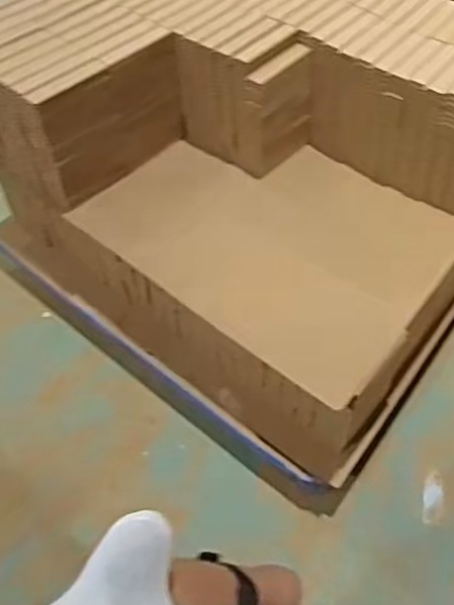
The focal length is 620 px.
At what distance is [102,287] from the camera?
1.594 meters

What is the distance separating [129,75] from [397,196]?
2.212 feet

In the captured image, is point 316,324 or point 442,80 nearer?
point 442,80

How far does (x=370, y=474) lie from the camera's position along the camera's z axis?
148.8 centimetres

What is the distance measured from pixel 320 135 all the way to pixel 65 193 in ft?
1.932

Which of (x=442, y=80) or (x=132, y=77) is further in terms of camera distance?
(x=132, y=77)

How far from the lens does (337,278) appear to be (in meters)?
1.473

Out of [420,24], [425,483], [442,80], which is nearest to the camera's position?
[442,80]

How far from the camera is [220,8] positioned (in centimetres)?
136.7

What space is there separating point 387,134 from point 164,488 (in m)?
0.939

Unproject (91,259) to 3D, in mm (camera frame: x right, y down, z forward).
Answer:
(-317, -119, 1590)

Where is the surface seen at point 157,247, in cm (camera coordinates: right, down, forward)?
(-15.0, -13.2, 144.2)

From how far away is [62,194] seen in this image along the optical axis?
1.428m

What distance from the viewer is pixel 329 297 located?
1.477 meters

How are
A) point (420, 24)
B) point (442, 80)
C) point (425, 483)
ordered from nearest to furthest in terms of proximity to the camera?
point (442, 80) → point (420, 24) → point (425, 483)

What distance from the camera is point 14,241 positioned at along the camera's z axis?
1739mm

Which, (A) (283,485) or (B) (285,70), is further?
(A) (283,485)

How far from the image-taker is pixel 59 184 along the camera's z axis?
140.6 cm

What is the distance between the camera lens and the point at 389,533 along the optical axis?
4.763 feet

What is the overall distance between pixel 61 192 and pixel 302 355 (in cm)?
65.1

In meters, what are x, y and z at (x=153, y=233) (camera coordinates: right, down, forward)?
(-0.159, -0.163, 1.439)

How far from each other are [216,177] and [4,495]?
829mm

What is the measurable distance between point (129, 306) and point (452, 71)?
926 millimetres
